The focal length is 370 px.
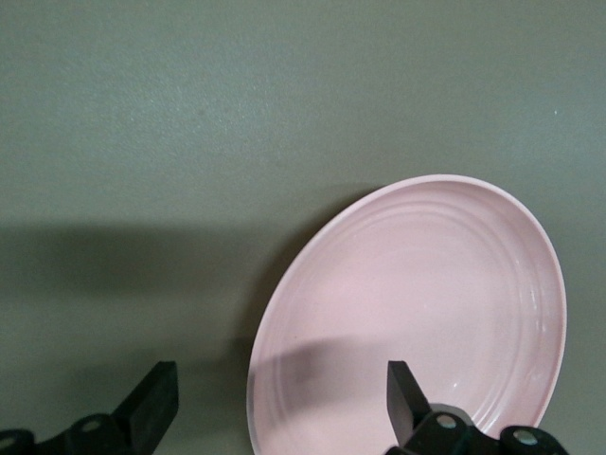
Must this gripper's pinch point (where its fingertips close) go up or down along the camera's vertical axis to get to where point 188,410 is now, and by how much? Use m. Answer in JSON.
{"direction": "down", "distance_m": 0.023}

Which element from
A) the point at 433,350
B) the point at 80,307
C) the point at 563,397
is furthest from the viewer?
the point at 563,397

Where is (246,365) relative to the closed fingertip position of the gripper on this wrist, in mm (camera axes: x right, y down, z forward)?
(-19, 4, 17)

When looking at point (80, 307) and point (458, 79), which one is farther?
point (458, 79)

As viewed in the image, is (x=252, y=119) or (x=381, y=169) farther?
(x=381, y=169)

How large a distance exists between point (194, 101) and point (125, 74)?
0.093 feet

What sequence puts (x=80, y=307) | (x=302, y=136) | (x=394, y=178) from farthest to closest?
(x=394, y=178) > (x=302, y=136) > (x=80, y=307)

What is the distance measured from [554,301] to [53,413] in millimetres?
269

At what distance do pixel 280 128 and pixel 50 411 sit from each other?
158mm

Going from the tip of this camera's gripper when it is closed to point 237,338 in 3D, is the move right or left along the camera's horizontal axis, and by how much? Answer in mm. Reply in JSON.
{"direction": "left", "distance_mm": 23}

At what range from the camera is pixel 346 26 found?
0.177 m

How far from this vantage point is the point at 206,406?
0.176 meters

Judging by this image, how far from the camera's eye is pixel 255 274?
0.580ft

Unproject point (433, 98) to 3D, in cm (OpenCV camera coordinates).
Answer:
(6.9, -7.3, 19.9)

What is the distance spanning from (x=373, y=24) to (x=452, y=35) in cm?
4.9

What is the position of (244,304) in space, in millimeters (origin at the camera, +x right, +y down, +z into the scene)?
(-29, 35, 177)

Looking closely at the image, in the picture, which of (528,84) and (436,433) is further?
(528,84)

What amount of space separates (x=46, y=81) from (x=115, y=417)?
0.408ft

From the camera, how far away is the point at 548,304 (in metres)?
0.224

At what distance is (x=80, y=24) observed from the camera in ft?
0.461

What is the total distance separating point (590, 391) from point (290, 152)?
29.4 centimetres

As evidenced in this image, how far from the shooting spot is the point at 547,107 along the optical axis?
0.228 m

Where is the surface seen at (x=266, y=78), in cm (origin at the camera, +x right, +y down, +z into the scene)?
(-1.8, -7.0, 16.7)

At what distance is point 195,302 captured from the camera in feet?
0.552

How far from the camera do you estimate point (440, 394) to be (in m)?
0.223

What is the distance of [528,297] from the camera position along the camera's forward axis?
22.5 centimetres

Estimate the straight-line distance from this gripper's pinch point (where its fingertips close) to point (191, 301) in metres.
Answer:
0.052
